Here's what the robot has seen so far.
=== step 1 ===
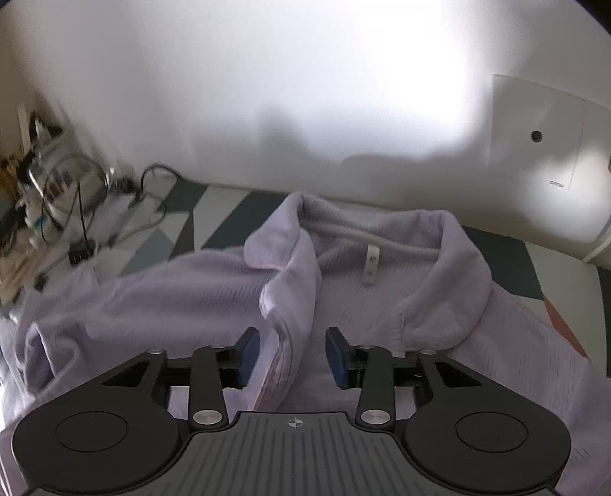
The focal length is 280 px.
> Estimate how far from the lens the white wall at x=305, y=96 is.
8.5 inches
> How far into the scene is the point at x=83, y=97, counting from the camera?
12.4 inches
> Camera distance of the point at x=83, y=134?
15.7 inches
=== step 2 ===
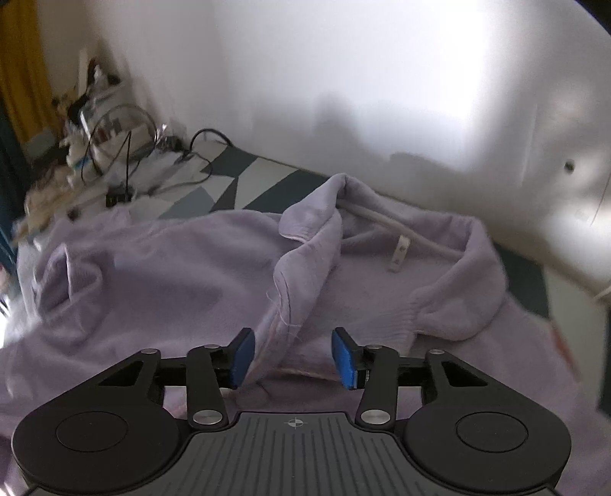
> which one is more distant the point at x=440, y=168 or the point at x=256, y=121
The point at x=256, y=121
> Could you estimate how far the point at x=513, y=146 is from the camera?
6.7 inches
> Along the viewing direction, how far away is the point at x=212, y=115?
15.5 inches
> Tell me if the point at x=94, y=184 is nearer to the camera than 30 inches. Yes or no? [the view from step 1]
Yes
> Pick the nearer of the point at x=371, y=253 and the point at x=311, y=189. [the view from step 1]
The point at x=371, y=253
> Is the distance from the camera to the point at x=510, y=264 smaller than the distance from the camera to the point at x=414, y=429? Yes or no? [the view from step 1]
No
